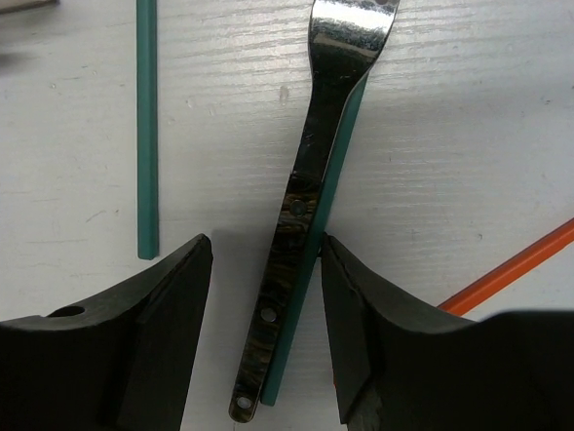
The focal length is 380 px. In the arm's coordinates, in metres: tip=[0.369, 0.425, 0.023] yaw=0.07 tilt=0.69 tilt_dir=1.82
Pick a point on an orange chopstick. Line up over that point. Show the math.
Orange chopstick: pixel (520, 264)
Spot straight below the gripper: (267, 242)
Gap right in the image ≈ 0.096 m
Gap up in the image ≈ -0.005 m
Image right, in the arm's axes = (cos(yaw), sin(yaw)) = (cos(0.07), sin(0.07)) = (0.998, 0.070)
Image up, in the arm's axes = (-sin(yaw), cos(yaw)) = (-0.070, 0.998)
Move = gap right · image right + gap up · image up = 0.096 · (0.998, 0.070) + (-0.005) · (-0.070, 0.998) = (0.096, 0.002) m
Goal = tip + move = (0.369, 0.425) + (0.096, 0.002) = (0.465, 0.427) m
Distance to move = √(0.096² + 0.002²) = 0.096 m
Lined up before the move (within 0.02 m)? 0.096 ≥ 0.02, so no
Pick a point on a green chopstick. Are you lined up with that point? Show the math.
Green chopstick: pixel (148, 238)
Spot straight below the gripper: (267, 242)
Gap right in the image ≈ -0.048 m
Gap up in the image ≈ 0.000 m
Image right, in the arm's axes = (cos(yaw), sin(yaw)) = (cos(0.07), sin(0.07)) = (0.998, 0.070)
Image up, in the arm's axes = (-sin(yaw), cos(yaw)) = (-0.070, 0.998)
Move = gap right · image right + gap up · image up = -0.048 · (0.998, 0.070) + 0.000 · (-0.070, 0.998) = (-0.048, -0.003) m
Goal = tip + move = (0.369, 0.425) + (-0.048, -0.003) = (0.321, 0.422) m
Distance to move = √((-0.048)² + (-0.003)²) = 0.048 m
Lined up (within 0.02 m)? 0.048 ≥ 0.02, so no
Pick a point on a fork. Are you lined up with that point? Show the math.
Fork: pixel (352, 19)
Spot straight below the gripper: (267, 242)
Gap right in the image ≈ 0.030 m
Gap up in the image ≈ 0.080 m
Image right, in the arm's axes = (cos(yaw), sin(yaw)) = (cos(0.07), sin(0.07)) = (0.998, 0.070)
Image up, in the arm's axes = (-sin(yaw), cos(yaw)) = (-0.070, 0.998)
Move = gap right · image right + gap up · image up = 0.030 · (0.998, 0.070) + 0.080 · (-0.070, 0.998) = (0.024, 0.082) m
Goal = tip + move = (0.369, 0.425) + (0.024, 0.082) = (0.393, 0.507) m
Distance to move = √(0.024² + 0.082²) = 0.085 m
Lined up (within 0.02 m)? 0.085 ≥ 0.02, so no
